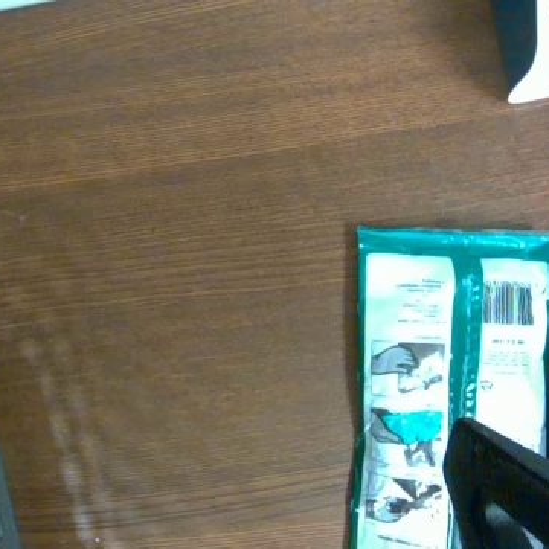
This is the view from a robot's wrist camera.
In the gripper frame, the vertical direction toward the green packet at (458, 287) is down.
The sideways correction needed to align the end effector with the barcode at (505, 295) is 21.1 cm to the right.
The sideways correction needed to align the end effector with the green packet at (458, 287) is 17.8 cm to the right.
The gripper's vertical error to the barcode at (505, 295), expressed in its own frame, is 9.2 cm down.
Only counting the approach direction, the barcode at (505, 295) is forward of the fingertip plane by 23.3 cm.
